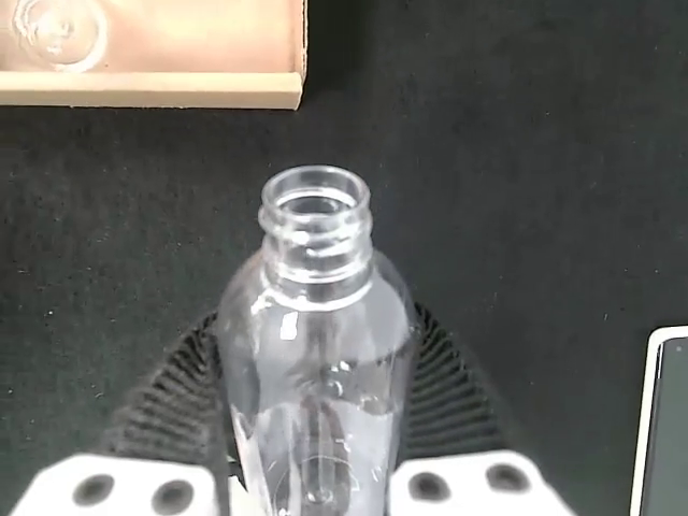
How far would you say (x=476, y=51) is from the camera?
0.770ft

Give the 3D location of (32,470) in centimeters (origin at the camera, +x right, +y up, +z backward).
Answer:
(-15.7, -11.1, -25.0)

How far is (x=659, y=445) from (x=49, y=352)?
0.335 m

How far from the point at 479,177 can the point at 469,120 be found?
0.029 metres

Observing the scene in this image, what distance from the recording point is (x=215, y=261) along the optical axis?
0.240 metres

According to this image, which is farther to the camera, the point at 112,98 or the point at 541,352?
the point at 541,352

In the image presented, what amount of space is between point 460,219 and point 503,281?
4.1 centimetres

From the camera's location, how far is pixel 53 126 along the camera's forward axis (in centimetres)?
22.1

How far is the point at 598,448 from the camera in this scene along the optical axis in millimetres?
281

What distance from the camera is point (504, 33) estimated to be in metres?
0.235

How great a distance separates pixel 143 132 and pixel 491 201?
0.564 feet

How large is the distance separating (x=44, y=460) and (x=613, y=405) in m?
0.307

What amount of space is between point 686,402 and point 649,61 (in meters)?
0.189

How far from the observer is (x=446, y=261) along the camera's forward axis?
25.2 centimetres

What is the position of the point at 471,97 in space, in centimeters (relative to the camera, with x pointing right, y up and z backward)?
(6.5, 7.6, -23.8)

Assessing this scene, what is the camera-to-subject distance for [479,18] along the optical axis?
23.3cm

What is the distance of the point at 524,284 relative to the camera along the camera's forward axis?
0.849 ft

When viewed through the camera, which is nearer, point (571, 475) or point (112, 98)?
point (112, 98)

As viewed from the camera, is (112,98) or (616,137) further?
(616,137)

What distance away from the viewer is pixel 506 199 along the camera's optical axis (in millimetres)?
249

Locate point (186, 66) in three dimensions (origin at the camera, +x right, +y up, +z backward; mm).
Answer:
(-68, 84, -221)
